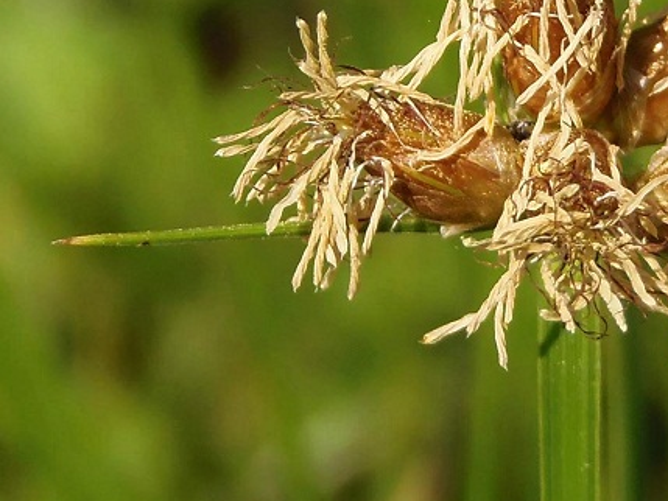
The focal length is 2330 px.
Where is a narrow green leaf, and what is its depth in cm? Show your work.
Location: (214, 235)
Endpoints: (58, 241), (438, 223)
Span in the image = √((438 − 58)² + (241 − 223)²) = 380 px
True span ≈ 1.6 cm
Depth = focal length × true span ÷ span in the image = 2330 × 1.6 ÷ 380 = 9.8 cm
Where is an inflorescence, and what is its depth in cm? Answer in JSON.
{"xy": [600, 78], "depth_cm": 11.0}
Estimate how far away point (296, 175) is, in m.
0.115
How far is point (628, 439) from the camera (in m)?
0.128
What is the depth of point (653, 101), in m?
0.112
